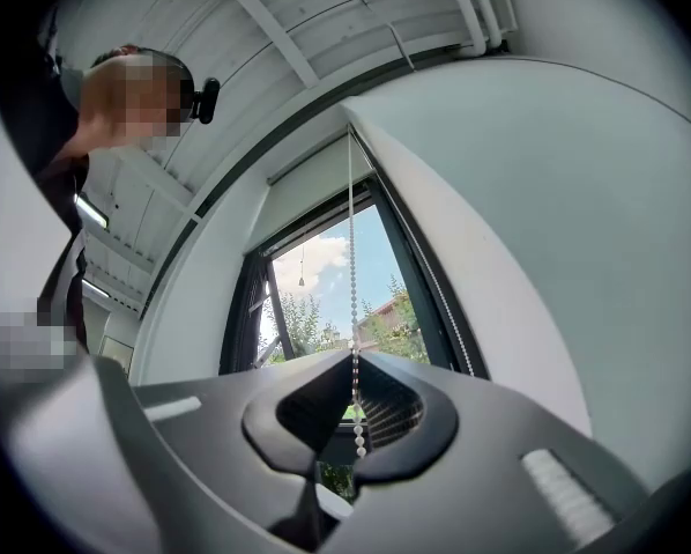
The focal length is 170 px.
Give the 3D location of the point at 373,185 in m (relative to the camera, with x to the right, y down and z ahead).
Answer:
(0.102, -0.341, 0.596)

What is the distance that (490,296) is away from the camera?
0.111 m

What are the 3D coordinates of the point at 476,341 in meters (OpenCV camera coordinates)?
(0.195, 0.100, 0.215)

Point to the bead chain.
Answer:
(354, 309)

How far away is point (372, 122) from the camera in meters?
0.246

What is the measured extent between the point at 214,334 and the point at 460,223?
30.32 inches

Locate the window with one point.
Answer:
(319, 270)

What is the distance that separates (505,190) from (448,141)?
90mm

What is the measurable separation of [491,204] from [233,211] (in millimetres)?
1064

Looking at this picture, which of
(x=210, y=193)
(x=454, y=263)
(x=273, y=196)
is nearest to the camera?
(x=454, y=263)

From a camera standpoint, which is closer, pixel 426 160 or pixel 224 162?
pixel 426 160

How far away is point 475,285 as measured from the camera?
14.1 centimetres

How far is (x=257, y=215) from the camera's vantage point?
982 mm

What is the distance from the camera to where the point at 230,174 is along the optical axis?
1214 millimetres

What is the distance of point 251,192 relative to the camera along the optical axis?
0.988 metres

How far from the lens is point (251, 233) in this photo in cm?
90.5

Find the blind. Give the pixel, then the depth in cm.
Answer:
(312, 184), 80.2 cm

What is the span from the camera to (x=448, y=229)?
0.156 m

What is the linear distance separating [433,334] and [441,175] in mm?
274

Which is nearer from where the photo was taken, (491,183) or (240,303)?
(491,183)
